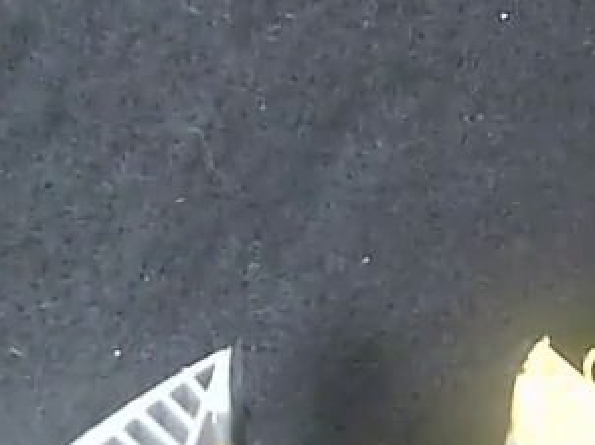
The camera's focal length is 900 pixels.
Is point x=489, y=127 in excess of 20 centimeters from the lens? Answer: No.
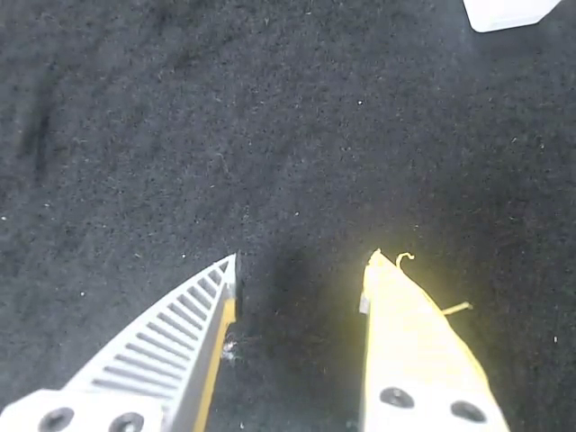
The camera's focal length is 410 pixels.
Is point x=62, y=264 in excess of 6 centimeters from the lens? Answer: Yes.
